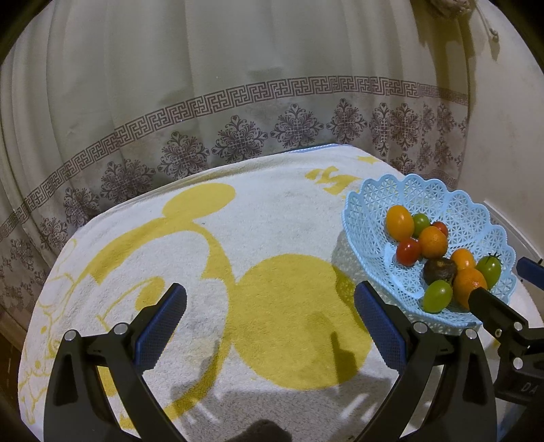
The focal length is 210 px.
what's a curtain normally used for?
it's normally used to cover a window for privacy or to block light.
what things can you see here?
basket of produce, covered table, curtain, black gripper parts
Please give distance of the towel-covered table seen at (272, 238) from the spot at (155, 125).
Approximately 40.0 cm
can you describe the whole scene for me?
a table covered with a white and yellow patterned cloth stands in front of a pale curtain with a dark decorative border. a container of round fruits or vegetables sits on the right side of the table. black gripper parts show along the bottom and right edges of the view.
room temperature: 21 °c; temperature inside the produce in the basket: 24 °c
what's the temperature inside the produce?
the temperature inside the produce is 24 °c.
Depth of the spot at (320, 58) minus depth of the towel-covered table seen at (272, 238)?
Approximately 12.9 cm
